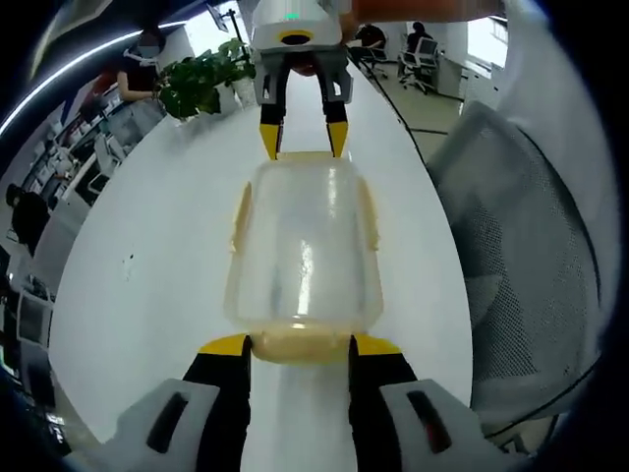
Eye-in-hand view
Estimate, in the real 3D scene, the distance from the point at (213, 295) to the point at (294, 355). 19.3 cm
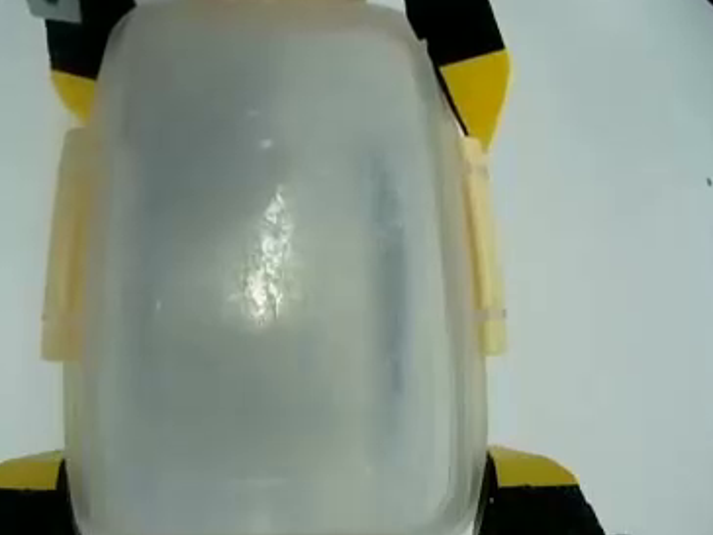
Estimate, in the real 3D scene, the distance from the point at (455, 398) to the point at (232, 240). 7.9 cm
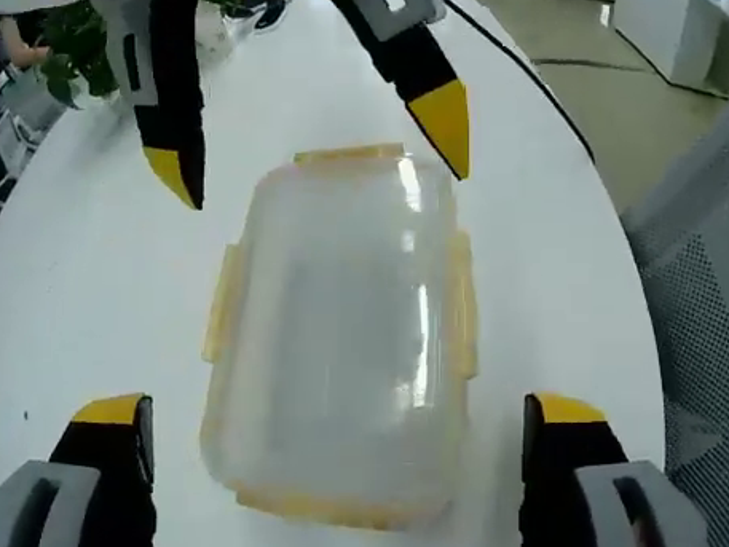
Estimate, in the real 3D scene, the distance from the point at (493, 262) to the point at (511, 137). 12.3 cm
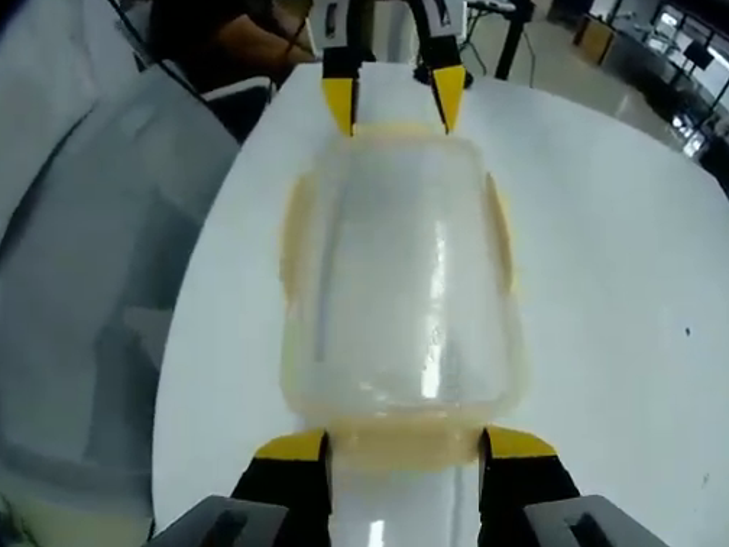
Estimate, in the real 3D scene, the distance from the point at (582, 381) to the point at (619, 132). 55.3 cm
